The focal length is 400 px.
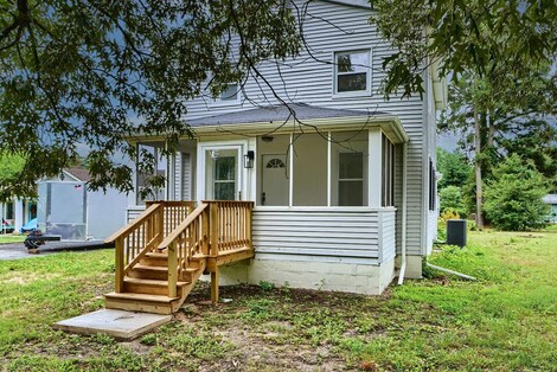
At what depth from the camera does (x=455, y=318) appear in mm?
5488

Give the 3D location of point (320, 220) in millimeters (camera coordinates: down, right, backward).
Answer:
(637, 768, -7236)

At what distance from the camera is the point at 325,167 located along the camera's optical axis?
9.15m

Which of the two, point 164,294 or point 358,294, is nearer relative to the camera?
point 164,294

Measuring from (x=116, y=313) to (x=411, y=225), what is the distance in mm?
6125

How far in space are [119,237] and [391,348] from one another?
156 inches

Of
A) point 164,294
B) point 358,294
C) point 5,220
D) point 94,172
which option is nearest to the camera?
point 94,172

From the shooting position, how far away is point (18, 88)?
3.67m

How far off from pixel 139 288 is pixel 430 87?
8356 mm

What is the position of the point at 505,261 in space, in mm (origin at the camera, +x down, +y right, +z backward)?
(2196, 6629, -11350)

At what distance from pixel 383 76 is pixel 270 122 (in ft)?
9.70

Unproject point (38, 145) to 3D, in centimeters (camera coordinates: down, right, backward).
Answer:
(-35, -208, -364)

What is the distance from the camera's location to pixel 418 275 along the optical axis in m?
8.70

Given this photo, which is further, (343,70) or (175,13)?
(343,70)

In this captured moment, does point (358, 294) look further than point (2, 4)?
Yes

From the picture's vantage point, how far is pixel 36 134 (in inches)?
145

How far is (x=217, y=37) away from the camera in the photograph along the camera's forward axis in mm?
4150

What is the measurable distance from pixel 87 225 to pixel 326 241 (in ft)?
35.0

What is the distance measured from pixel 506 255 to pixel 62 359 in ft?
42.5

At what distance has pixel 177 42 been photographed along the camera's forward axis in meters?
4.14

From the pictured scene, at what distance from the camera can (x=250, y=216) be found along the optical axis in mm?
7708

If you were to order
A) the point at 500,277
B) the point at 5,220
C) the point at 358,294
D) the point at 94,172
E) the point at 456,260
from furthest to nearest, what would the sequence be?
the point at 5,220 → the point at 456,260 → the point at 500,277 → the point at 358,294 → the point at 94,172

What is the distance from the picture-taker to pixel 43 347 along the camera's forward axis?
4504 mm
